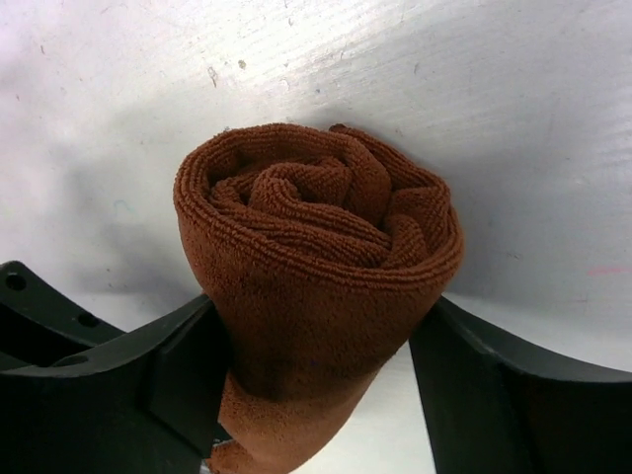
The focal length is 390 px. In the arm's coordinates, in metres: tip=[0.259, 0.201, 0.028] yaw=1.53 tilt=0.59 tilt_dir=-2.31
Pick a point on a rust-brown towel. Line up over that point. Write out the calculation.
Rust-brown towel: at (323, 242)
Where the gripper would land: (320, 289)
Gap right in the image: about 0.018 m
Gap up in the image: about 0.042 m
Image right, in the arm's axes = (cos(yaw), sin(yaw)) = (cos(1.53), sin(1.53)) = (0.041, 0.999)
Image up, in the arm's axes = (-sin(yaw), cos(yaw)) = (-0.999, 0.041)
Move = gap right * image right + gap up * image up = 0.018 * (0.041, 0.999) + 0.042 * (-0.999, 0.041) = (-0.041, 0.020) m
Target = tip + move = (0.259, 0.201) + (-0.041, 0.020) = (0.218, 0.221) m
Length of the move = sqrt((-0.041)^2 + 0.020^2) = 0.046 m
Already lined up (within 0.02 m)? 0.046 >= 0.02, so no
